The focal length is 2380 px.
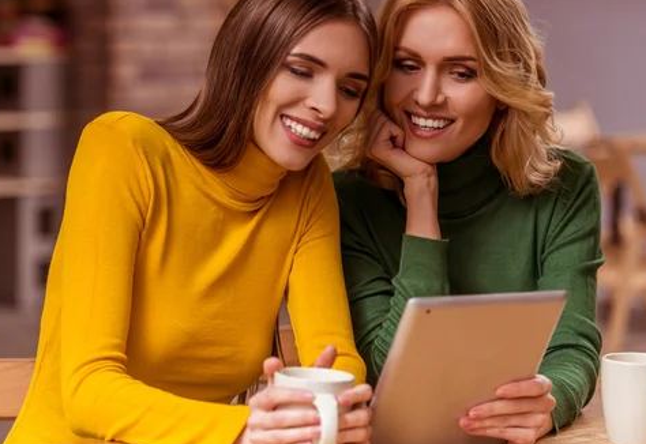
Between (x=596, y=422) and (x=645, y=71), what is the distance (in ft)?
24.2

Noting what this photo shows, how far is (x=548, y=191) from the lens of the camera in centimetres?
339

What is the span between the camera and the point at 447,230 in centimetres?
344

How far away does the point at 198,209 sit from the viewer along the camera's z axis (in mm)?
3049

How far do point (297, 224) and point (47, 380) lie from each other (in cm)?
40

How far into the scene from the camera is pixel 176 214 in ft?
9.89

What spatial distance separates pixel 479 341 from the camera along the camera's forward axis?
2590 millimetres

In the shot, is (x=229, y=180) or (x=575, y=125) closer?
(x=229, y=180)

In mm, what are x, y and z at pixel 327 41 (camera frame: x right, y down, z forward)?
(6, -227, 3000)

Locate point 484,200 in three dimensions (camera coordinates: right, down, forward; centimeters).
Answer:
(23, -3, 344)

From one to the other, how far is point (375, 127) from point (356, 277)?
23cm

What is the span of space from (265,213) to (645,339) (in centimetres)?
645

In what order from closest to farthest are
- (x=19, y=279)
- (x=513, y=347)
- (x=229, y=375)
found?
1. (x=513, y=347)
2. (x=229, y=375)
3. (x=19, y=279)

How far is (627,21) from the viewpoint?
1030 cm

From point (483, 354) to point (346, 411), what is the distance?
0.62 feet

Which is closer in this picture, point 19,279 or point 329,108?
point 329,108

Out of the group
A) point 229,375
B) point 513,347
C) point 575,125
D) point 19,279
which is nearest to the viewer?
point 513,347

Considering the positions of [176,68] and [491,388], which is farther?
[176,68]

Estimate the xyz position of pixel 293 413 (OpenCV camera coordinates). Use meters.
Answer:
(-0.03, 0.20, 2.48)

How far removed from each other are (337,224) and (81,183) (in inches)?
17.6

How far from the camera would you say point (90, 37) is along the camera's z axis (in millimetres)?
9912

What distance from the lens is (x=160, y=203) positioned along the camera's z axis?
9.81ft

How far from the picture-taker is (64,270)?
2.89 meters
